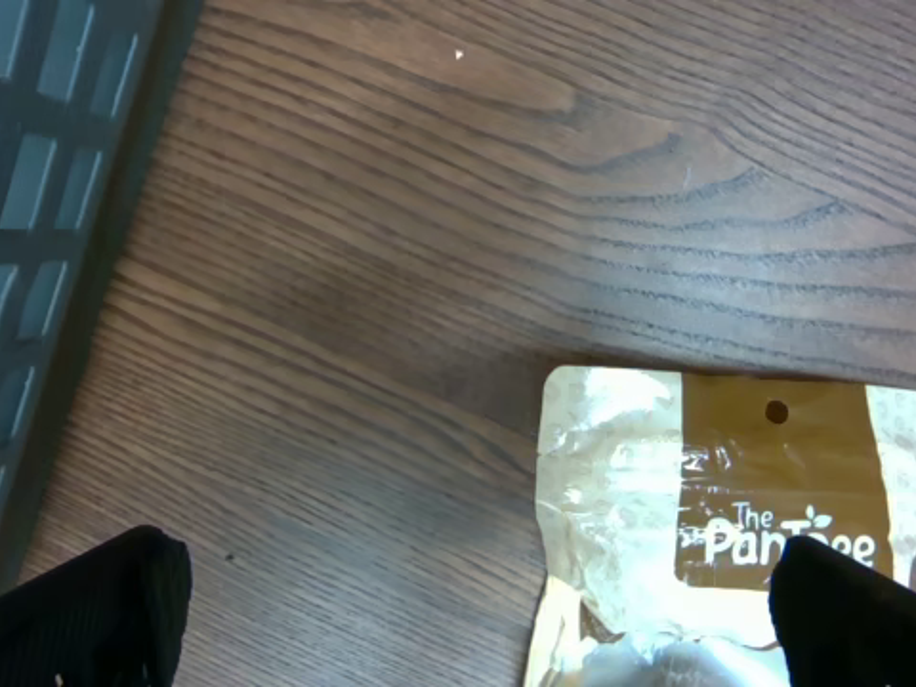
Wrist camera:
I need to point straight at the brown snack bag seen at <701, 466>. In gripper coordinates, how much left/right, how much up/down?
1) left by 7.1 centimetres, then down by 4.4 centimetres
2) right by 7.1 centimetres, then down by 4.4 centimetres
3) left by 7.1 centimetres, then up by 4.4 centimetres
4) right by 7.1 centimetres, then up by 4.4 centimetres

2

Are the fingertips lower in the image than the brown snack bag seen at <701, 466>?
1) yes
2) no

1

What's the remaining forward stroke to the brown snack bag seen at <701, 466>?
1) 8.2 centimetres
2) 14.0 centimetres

1

